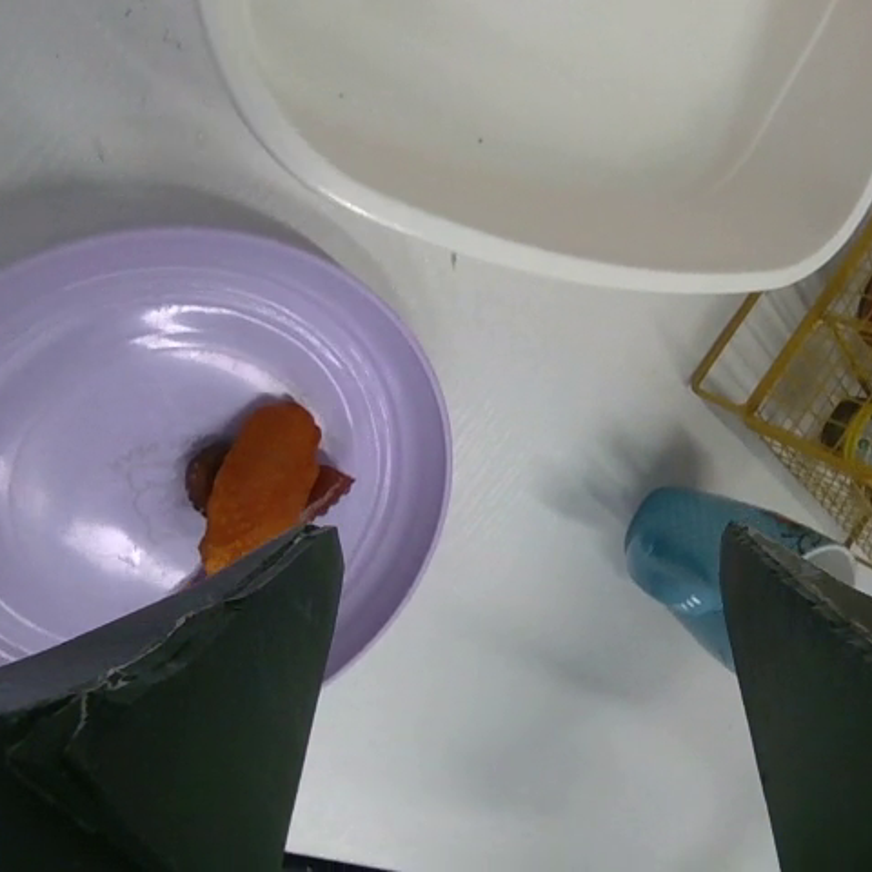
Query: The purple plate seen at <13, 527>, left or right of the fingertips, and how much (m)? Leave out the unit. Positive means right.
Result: -0.172
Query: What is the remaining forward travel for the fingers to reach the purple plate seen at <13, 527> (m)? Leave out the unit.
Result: 0.062
